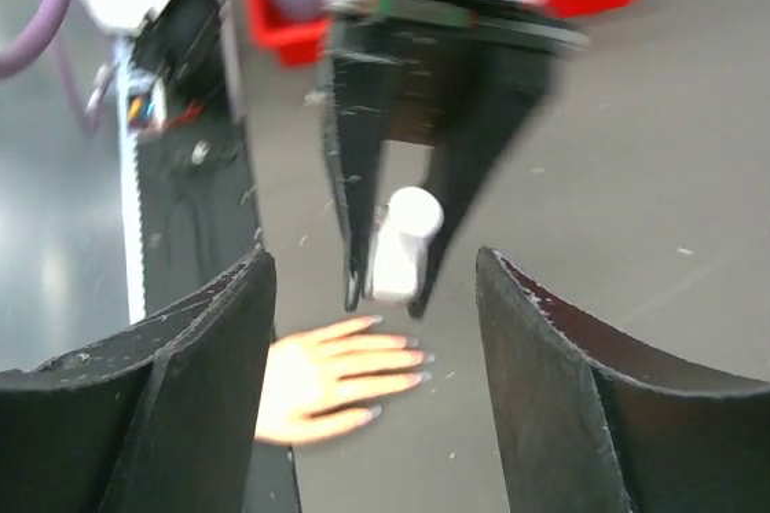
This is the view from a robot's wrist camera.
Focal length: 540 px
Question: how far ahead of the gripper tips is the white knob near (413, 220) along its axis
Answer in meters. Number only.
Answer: 0.022

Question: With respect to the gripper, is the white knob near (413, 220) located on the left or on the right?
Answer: right

